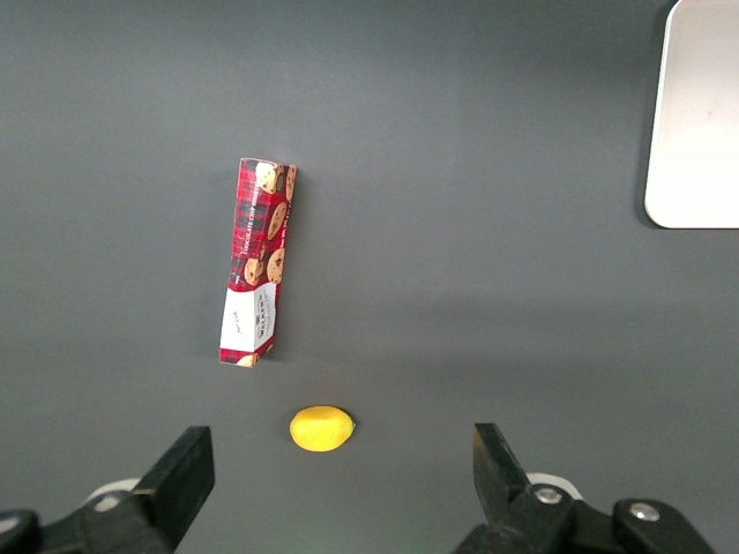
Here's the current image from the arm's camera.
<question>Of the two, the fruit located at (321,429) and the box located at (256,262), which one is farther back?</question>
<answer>fruit</answer>
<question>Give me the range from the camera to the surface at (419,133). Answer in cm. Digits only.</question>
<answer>52.5</answer>
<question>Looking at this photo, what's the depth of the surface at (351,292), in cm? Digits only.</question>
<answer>56.6</answer>
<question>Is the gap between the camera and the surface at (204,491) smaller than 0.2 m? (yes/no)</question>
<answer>yes</answer>
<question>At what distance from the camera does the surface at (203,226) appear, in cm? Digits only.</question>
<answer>54.1</answer>
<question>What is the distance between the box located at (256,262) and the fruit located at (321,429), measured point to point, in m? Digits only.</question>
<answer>0.229</answer>
